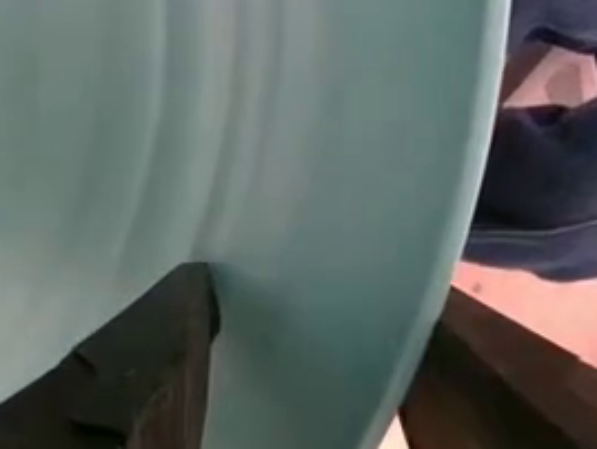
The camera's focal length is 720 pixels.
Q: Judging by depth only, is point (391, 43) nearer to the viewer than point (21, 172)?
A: Yes
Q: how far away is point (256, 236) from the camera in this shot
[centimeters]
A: 11.8cm
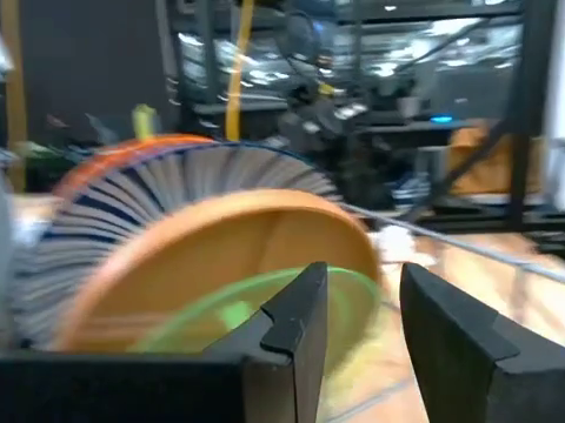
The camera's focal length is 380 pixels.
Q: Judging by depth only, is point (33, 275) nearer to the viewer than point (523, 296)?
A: Yes
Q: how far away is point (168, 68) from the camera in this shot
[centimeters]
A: 325.1cm
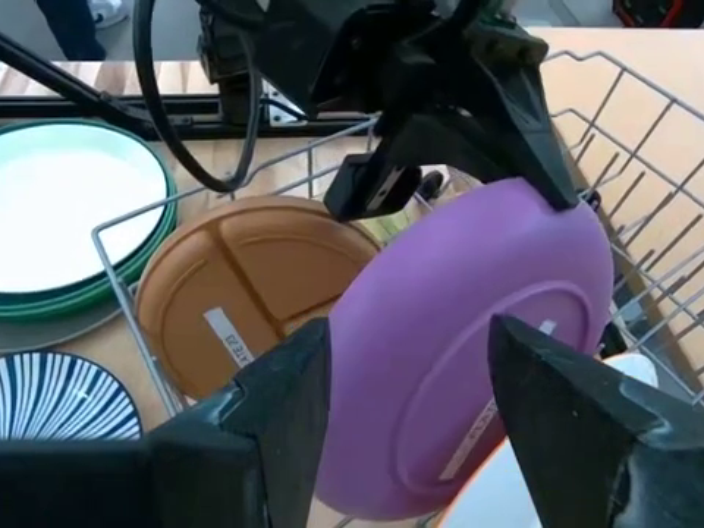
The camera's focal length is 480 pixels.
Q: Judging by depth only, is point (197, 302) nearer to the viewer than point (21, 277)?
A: Yes
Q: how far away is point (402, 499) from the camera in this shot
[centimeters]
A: 20.9cm
